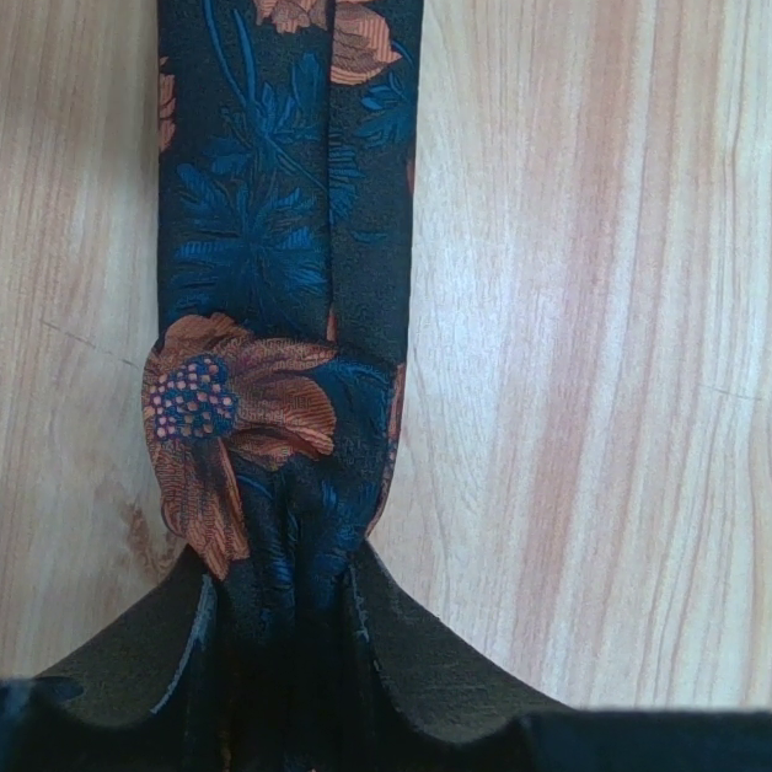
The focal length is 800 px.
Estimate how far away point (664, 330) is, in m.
0.161
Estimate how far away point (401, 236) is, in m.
0.154
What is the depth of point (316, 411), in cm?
12.0
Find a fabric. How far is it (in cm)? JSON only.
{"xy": [285, 63], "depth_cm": 14.6}
